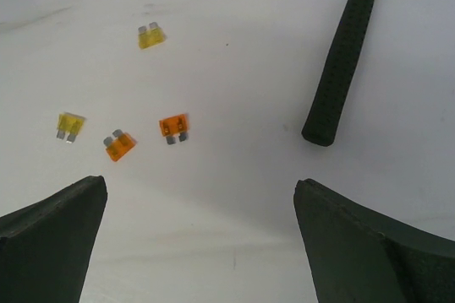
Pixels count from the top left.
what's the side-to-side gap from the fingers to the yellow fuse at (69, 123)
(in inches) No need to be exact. 4 left
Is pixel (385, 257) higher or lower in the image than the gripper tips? lower
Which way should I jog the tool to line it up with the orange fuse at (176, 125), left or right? left
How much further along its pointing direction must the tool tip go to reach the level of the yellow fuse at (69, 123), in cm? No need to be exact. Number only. 9
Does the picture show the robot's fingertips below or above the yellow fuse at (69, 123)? below
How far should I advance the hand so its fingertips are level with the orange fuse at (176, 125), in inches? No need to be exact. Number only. 3
